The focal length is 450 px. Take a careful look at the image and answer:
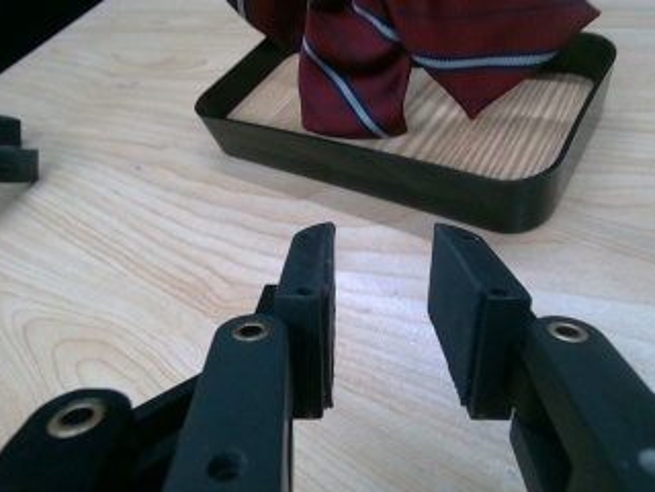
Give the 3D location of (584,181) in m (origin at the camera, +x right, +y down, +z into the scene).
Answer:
(0.107, -0.027, 0.179)

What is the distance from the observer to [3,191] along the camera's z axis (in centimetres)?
32.7

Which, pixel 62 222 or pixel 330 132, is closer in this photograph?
pixel 330 132

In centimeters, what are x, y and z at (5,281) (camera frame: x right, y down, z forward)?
(-18.3, 2.0, 25.8)

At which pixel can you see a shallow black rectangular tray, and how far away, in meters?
(396,179), 0.188 meters

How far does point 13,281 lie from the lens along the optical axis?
25.5cm

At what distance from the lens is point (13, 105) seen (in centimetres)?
42.9

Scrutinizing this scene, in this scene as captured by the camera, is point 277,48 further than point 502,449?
Yes

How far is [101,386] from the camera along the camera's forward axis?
0.190m

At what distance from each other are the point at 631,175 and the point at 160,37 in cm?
41.1

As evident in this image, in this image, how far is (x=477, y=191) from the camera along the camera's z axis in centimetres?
16.3

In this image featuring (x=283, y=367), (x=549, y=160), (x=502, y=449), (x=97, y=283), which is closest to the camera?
(x=283, y=367)

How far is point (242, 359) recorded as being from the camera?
66mm

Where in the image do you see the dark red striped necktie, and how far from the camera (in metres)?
[365,62], 0.205 metres

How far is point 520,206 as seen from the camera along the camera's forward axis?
160mm

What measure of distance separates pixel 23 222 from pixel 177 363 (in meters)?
0.183

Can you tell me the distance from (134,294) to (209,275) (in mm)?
41

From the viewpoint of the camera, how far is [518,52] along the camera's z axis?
177 mm

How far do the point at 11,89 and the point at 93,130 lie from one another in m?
0.196
